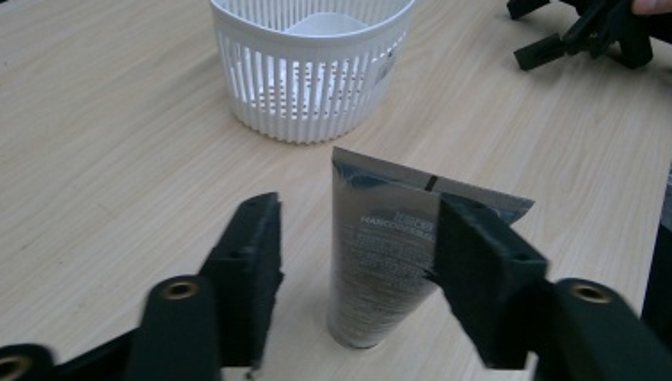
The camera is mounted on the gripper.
measured depth of the spot at pixel (x=656, y=171) - 33.8 cm
the spot at pixel (x=537, y=38) depth value - 44.1 cm
the spot at pixel (x=82, y=116) camera distance - 30.0 cm
the spot at pixel (x=530, y=316) range from camera - 7.3 cm
sensor-to-spot at pixel (x=393, y=269) distance - 14.7 cm
farther of the spot at pixel (x=63, y=323) and the spot at pixel (x=80, y=132) - the spot at pixel (x=80, y=132)
